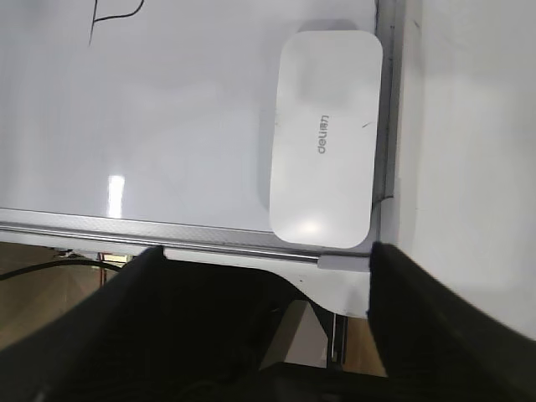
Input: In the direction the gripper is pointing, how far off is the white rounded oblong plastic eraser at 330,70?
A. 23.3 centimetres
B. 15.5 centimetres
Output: B
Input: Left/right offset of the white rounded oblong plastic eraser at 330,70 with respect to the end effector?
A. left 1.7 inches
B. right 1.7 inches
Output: B
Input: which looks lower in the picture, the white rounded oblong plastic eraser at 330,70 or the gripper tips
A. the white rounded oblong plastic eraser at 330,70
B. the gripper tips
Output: B
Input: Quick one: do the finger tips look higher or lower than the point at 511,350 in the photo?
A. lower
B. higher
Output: B
